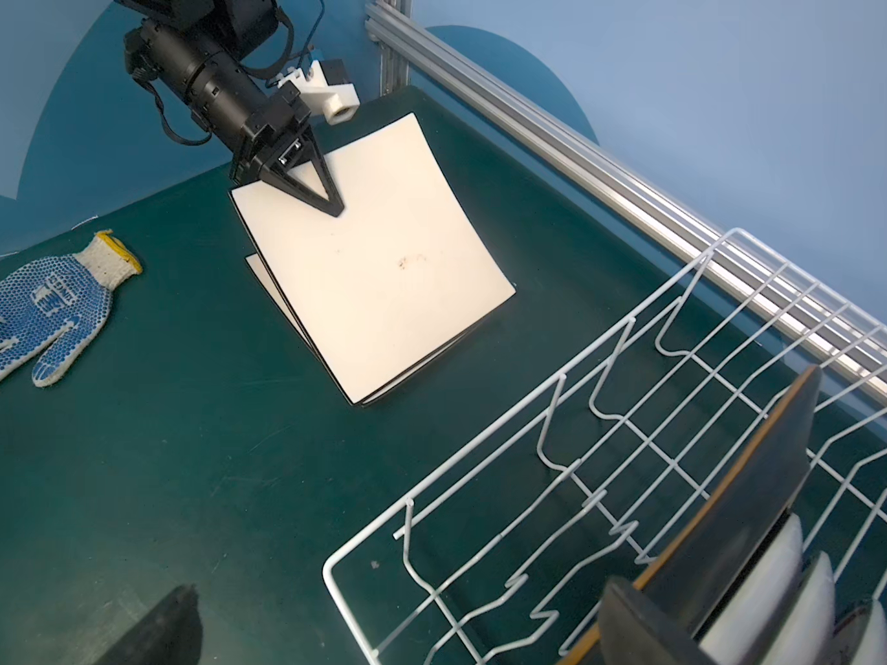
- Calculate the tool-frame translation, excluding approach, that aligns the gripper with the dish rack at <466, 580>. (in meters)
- right: 0.064m, then down: 0.216m
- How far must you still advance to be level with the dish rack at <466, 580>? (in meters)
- 0.169m
